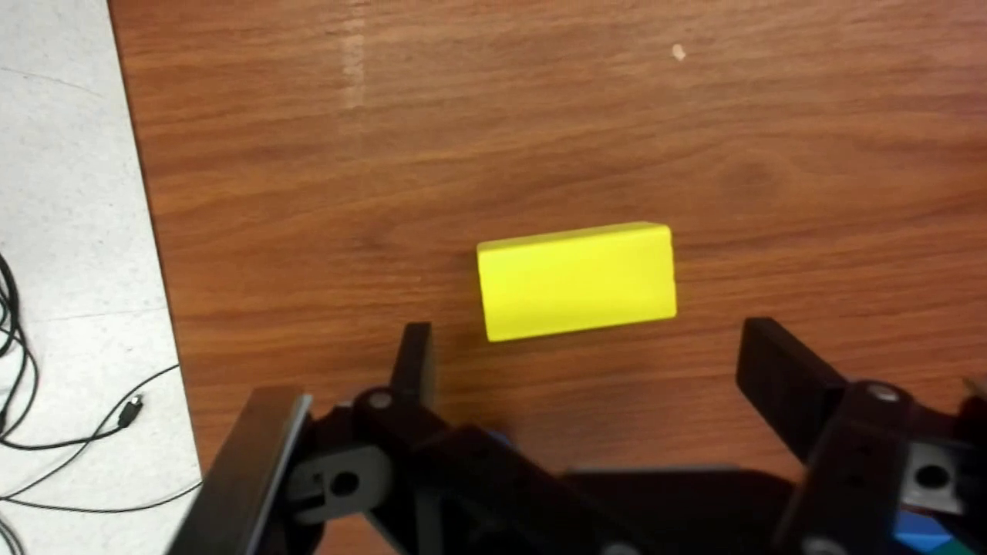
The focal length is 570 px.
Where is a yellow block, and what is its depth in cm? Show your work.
Pixel: (584, 278)
Endpoints: (482, 292), (672, 267)
Size in the image = √((672 − 482)² + (292 − 267)²) = 192 px
Actual size ≈ 5.9 cm
Distance from the camera = focal length × actual size / size in the image = 570 × 5.9 / 192 = 17.5 cm
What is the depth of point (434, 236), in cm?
21.3
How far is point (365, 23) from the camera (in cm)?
20.0
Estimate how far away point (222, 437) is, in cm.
22.5
